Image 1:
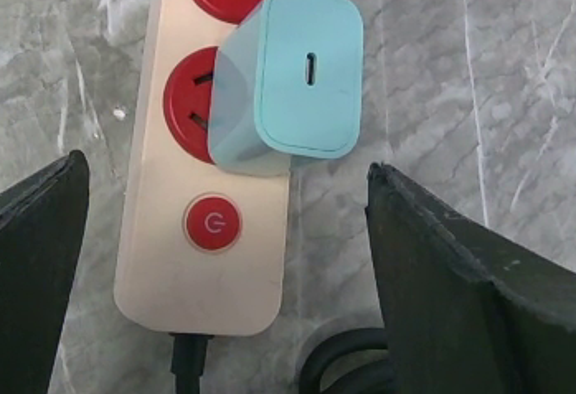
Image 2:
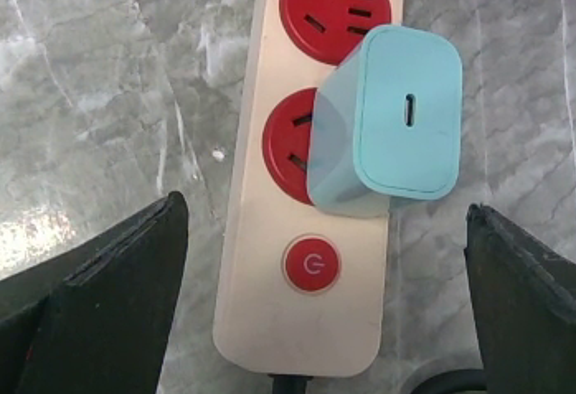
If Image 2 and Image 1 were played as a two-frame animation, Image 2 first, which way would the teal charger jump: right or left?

left

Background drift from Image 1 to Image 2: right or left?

right

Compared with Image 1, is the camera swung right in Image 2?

no

